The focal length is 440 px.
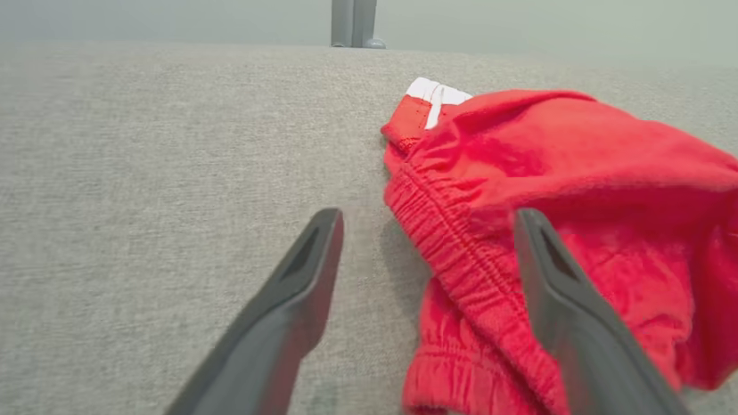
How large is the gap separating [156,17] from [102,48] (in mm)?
329

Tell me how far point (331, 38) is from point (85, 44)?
1.341 ft

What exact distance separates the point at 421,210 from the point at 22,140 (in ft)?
0.67

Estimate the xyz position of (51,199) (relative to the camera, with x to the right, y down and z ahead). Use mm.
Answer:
(-135, -3, 196)

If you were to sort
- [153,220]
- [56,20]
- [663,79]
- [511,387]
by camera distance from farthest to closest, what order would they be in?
[56,20], [663,79], [153,220], [511,387]

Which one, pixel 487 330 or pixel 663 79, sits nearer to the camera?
pixel 487 330

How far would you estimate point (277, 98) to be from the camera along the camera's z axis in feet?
0.91

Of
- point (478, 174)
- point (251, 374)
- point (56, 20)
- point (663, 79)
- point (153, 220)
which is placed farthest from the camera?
point (56, 20)

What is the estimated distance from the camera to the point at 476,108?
0.17 m

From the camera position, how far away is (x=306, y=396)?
0.14m

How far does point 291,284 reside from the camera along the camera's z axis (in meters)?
0.08

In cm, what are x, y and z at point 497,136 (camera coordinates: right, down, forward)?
(5.0, -2.8, 16.6)

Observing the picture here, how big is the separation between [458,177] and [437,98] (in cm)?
12.0

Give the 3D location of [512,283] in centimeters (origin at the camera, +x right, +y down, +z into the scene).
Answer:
(4.4, 2.4, 13.2)

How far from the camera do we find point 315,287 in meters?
0.08

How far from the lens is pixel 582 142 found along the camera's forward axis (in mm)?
151

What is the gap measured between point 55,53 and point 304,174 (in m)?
0.21

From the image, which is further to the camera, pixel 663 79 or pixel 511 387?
pixel 663 79

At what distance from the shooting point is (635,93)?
348 millimetres

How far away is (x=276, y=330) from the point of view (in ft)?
0.24

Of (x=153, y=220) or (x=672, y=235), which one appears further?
(x=153, y=220)

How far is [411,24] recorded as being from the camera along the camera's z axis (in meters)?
0.69

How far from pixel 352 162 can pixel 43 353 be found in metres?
0.14
